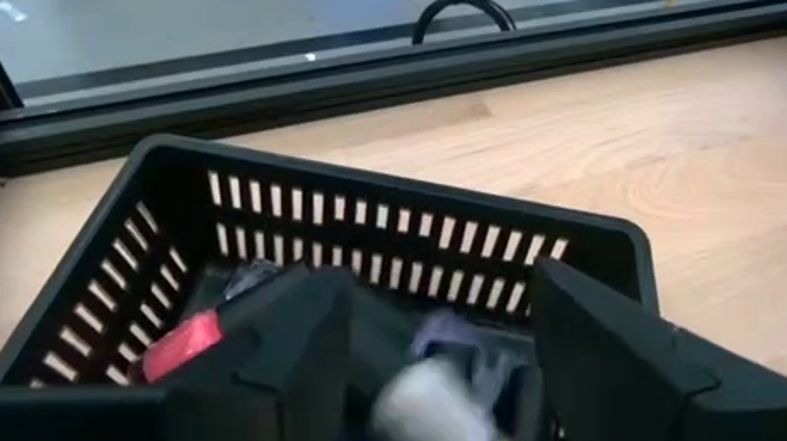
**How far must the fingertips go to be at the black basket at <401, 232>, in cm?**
6.4

